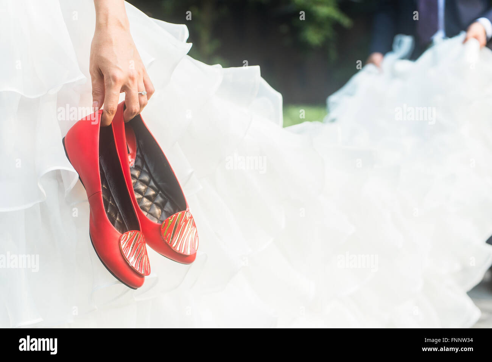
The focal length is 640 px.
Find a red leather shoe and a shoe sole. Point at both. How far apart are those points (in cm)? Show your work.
Red leather shoe: at (108, 200), depth ~ 90.5 cm
Shoe sole: at (89, 232), depth ~ 85.2 cm
Offset across the image ~ 4.3 cm
Depth offset = 90.5 - 85.2 = 5.3 cm
Total distance = sqrt(offset across the image**2 + depth offset**2) = sqrt(4.3**2 + 5.3**2) = 6.8 cm
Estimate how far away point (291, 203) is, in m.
1.06
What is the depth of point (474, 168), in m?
1.28
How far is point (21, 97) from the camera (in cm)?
87.3
